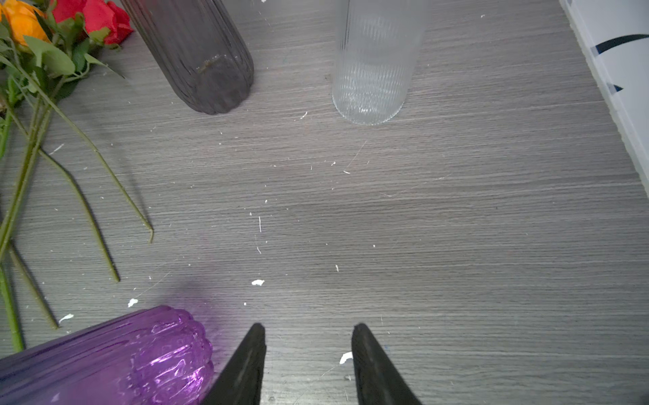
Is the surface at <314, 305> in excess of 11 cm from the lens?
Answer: Yes
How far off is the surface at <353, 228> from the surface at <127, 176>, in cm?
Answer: About 28.5 cm
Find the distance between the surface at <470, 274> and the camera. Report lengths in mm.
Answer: About 207 mm
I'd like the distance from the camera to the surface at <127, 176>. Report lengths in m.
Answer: About 0.285 m
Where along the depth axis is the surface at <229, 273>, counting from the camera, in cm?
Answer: About 23.5 cm
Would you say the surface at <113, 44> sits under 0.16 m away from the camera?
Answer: No
